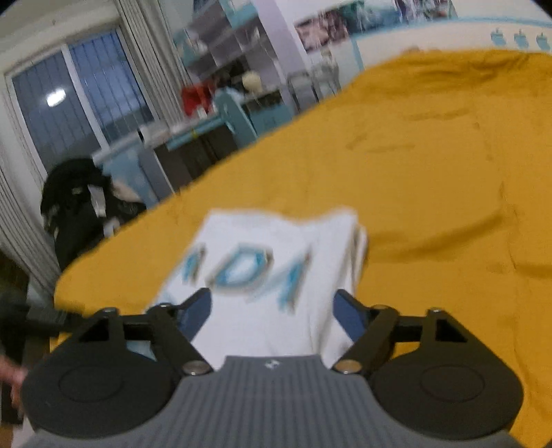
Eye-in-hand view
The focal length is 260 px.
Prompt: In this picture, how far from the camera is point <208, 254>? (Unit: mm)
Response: 298 millimeters

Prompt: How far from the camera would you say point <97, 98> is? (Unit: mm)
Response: 1938 millimeters

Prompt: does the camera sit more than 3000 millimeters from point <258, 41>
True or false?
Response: False

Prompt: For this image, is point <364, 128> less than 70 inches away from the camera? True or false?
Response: True

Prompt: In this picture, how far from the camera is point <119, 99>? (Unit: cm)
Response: 210.4 centimeters

